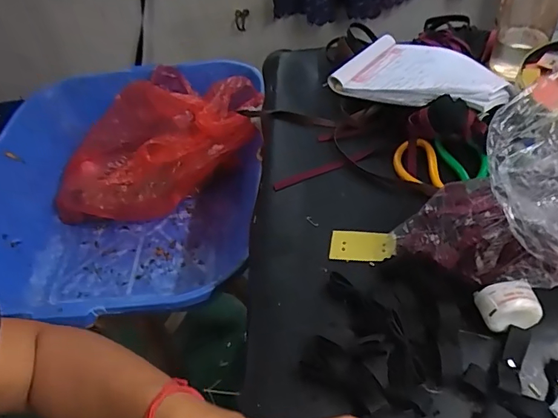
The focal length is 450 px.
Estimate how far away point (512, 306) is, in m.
0.374
